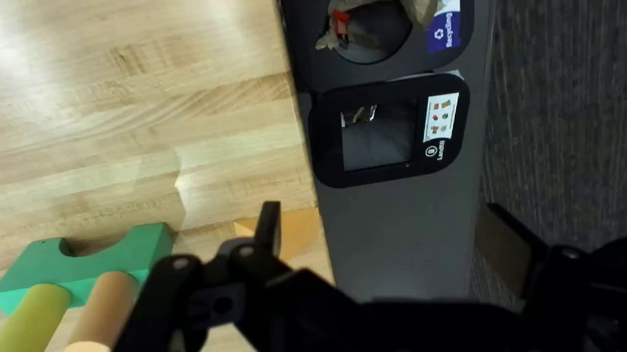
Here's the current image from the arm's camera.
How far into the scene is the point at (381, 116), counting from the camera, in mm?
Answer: 1147 mm
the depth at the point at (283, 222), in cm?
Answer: 41.4 cm
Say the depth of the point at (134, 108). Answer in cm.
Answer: 34.6 cm
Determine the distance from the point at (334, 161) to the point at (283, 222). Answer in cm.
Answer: 52.8 cm
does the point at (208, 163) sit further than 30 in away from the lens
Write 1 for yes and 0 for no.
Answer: 0
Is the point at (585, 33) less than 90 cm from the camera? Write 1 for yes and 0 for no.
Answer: 0
